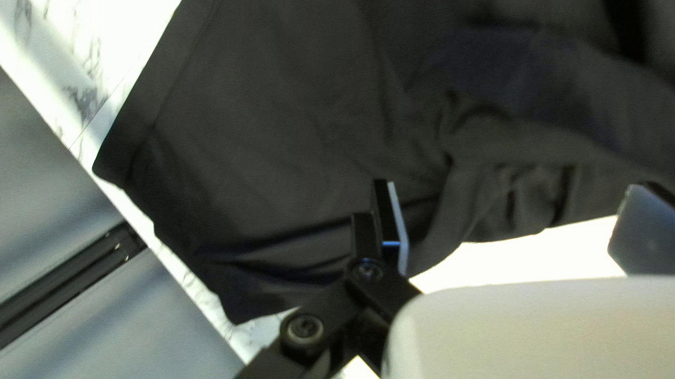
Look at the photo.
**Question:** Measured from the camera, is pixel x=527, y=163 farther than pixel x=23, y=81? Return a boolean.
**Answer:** False

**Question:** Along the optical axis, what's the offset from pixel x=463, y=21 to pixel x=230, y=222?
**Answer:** 8.6 in farther.

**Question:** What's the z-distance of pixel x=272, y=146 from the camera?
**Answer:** That's 15.0 in.

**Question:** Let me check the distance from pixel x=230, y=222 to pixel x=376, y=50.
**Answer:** About 10.9 in, straight-line.

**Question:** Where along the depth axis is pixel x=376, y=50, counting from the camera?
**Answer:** Roughly 11.3 in.

